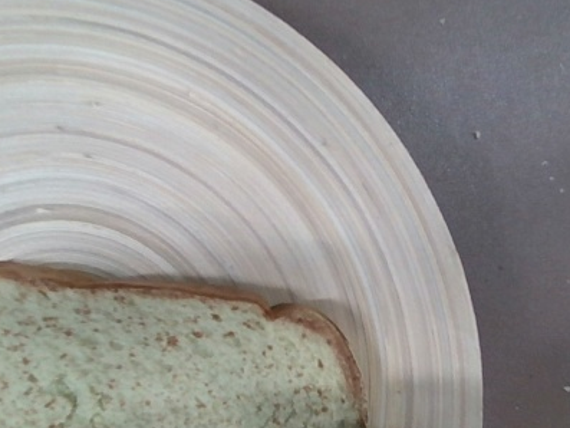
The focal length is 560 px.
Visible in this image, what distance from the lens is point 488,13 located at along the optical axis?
205 mm

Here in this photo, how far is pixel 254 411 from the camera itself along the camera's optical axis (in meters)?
0.177

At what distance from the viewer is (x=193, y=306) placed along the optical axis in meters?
0.180

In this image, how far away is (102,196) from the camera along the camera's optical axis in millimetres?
194

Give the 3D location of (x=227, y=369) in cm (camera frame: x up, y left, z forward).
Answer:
(-5.0, 1.8, 17.8)

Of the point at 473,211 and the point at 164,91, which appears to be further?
the point at 473,211

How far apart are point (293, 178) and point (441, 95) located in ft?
0.235

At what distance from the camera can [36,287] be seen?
0.612 feet

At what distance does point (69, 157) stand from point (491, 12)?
15.8cm

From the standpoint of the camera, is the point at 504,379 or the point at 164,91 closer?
the point at 164,91

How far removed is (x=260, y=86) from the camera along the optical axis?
17.3cm

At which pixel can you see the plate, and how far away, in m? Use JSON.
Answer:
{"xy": [150, 124], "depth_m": 0.185}

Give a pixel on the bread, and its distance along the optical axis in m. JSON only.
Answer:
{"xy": [150, 381], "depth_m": 0.182}

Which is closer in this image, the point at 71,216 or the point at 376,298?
the point at 376,298

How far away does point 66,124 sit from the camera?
7.48 inches

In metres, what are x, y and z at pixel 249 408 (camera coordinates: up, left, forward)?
(-0.063, 0.012, 0.178)

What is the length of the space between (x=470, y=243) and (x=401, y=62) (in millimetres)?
73

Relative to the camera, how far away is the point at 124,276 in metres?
0.198

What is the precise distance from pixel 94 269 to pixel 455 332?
12.5cm
